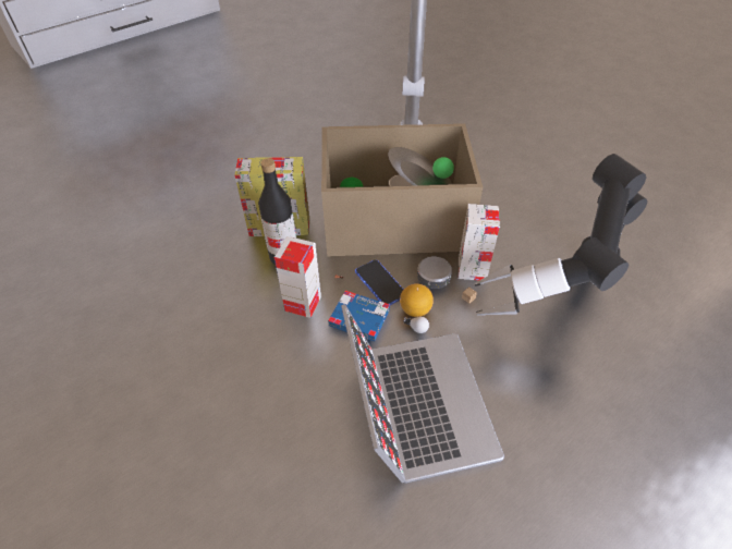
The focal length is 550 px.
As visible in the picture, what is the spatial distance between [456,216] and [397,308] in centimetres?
27.4

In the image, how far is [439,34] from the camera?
227.0 centimetres

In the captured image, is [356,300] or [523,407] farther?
[356,300]

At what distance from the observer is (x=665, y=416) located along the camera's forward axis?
1.148m

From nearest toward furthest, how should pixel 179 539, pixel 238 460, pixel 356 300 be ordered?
pixel 179 539 → pixel 238 460 → pixel 356 300

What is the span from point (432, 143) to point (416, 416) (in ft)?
2.450

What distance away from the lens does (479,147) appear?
1.766 m

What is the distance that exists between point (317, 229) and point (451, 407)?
0.629 meters

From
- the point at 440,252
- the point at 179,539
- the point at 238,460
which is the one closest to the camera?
the point at 179,539

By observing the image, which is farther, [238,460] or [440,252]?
[440,252]

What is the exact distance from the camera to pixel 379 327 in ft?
4.225

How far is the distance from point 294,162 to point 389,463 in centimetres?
76.2

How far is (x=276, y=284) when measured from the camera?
4.582 ft

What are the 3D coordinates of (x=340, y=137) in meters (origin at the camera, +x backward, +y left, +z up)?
(-1.477, 0.068, 0.363)

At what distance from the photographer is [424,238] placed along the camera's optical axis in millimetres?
1423

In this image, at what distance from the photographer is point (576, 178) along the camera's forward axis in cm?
166.4

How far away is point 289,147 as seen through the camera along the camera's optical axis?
1.768 metres

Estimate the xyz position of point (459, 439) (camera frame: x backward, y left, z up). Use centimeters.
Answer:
(-111.0, -18.7, -33.2)

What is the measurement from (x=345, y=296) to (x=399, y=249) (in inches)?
8.35

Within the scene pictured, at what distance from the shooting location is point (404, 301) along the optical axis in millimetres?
1289

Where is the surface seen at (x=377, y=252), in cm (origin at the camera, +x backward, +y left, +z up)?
(-145.5, -3.0, 5.9)

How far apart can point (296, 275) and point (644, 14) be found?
2.147 metres
